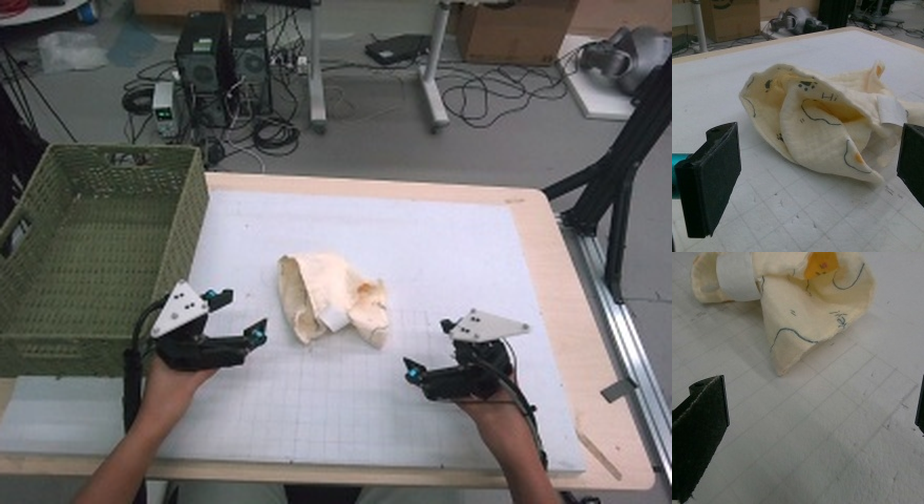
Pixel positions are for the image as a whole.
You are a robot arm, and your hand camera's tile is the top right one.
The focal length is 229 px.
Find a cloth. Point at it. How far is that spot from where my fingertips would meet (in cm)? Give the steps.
Where the fingertips would meet: at (816, 140), depth: about 11.4 cm
Cloth: at (821, 126), depth: about 20.4 cm
Forward = object depth - fingertip depth = 20.4 - 11.4 = 9.0 cm
Right of the fingertips: about 1.2 cm
Down from the fingertips: about -0.7 cm
Distance = sqrt(forward^2 + right^2 + down^2) = sqrt(9.0^2 + 1.2^2 + (-0.7)^2) = 9.1 cm
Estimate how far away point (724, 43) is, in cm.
224.1
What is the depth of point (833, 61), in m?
0.410
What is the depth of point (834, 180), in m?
0.199
